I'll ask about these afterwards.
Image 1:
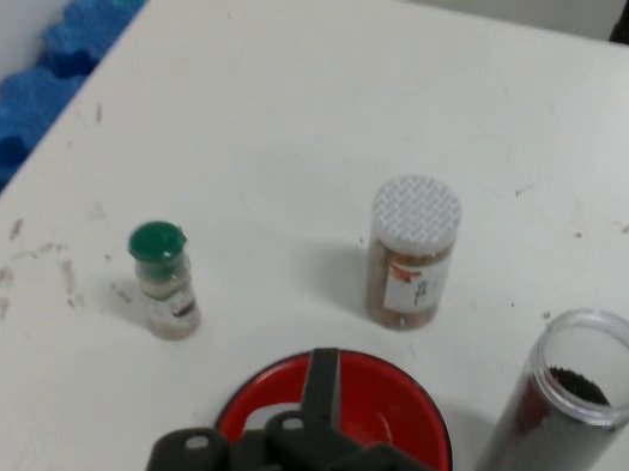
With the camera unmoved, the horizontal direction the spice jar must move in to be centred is left.
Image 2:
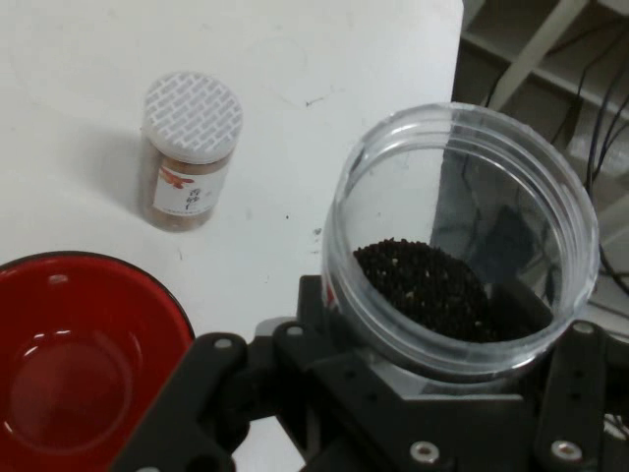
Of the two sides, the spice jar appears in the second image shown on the left.
